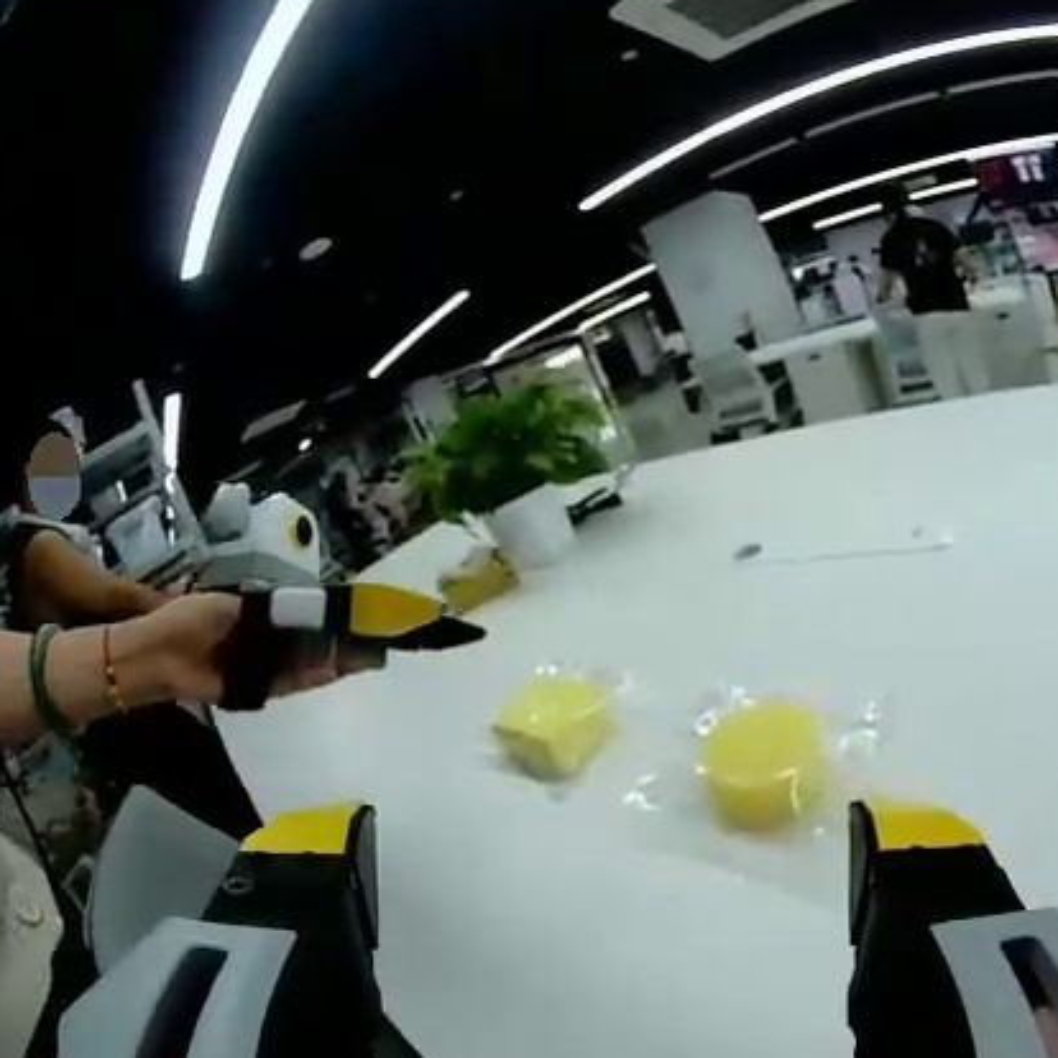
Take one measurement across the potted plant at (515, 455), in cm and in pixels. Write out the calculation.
Physical size ≈ 26.0 cm
Edge pixels: (479, 515), (557, 389)
Apparent size = √((557 - 479)² + (515 - 389)²) = 148 px
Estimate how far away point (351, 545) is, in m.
5.269
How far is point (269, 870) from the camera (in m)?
0.071
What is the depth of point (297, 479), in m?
4.984
